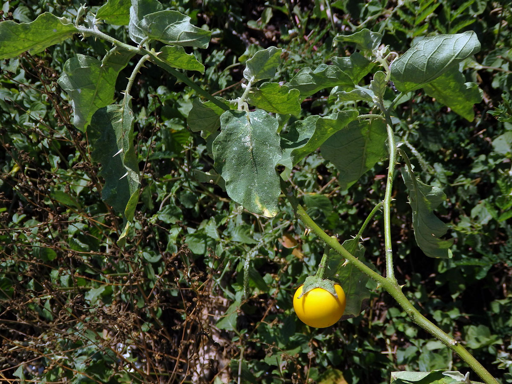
Q: Estimate how far the yellow fruit at (319, 306) lies from the small green leaf at (249, 159) in the physical scene. Report lengths in millimeters. No need to be exact. Digits only.
A: 90
Q: What is the maximum extent of the small green leaf at (249, 159) (millimeters)? No need to be exact. Digits only.
A: 53
Q: need width of the yellow fruit at (319, 306)
Report lengths in millimeters. No need to be exact. Digits only.
A: 29
Q: For a 80 millimeters opening, is the small green leaf at (249, 159) narrow enough? Answer yes or no.
A: yes
